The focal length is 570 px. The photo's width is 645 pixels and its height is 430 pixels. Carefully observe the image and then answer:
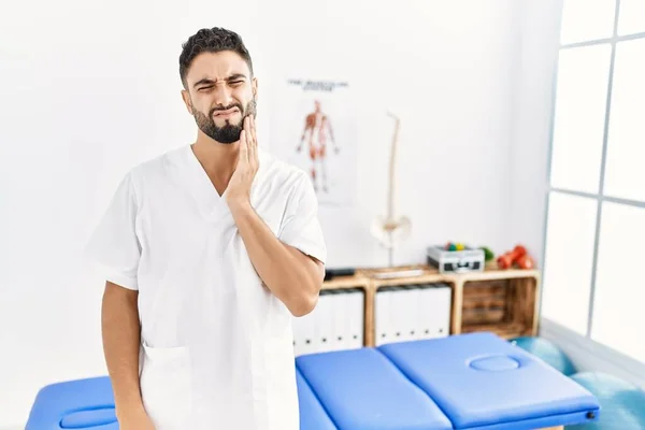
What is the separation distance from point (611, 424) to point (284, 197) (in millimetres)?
1660

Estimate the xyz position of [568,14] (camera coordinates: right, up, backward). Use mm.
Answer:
(1272, 1039, -2975)

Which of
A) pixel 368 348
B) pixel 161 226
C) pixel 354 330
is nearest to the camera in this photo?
pixel 161 226

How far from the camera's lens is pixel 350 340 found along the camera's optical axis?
2.89m

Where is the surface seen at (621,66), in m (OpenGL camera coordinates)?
(1.38, 0.69, -2.64)

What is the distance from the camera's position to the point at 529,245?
3262 mm

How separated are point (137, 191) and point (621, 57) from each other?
2.36m

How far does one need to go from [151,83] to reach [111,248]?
164 cm

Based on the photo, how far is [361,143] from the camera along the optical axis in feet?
10.1

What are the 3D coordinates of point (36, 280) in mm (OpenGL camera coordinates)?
(-1315, -299, -2637)

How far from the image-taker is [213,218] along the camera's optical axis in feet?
4.12

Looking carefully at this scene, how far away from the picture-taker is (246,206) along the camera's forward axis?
118 centimetres

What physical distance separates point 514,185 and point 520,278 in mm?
546

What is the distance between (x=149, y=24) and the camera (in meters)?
2.65

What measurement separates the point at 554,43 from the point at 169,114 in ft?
6.64

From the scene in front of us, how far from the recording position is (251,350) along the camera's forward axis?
1256 mm

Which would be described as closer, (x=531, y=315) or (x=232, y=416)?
(x=232, y=416)

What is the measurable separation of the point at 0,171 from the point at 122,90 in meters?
0.64

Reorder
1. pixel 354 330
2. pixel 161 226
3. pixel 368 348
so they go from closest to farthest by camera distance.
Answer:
pixel 161 226, pixel 368 348, pixel 354 330

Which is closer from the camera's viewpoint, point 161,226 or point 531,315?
point 161,226

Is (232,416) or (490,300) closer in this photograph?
(232,416)

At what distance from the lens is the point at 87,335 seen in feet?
8.98

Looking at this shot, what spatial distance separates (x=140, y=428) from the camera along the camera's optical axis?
125 cm
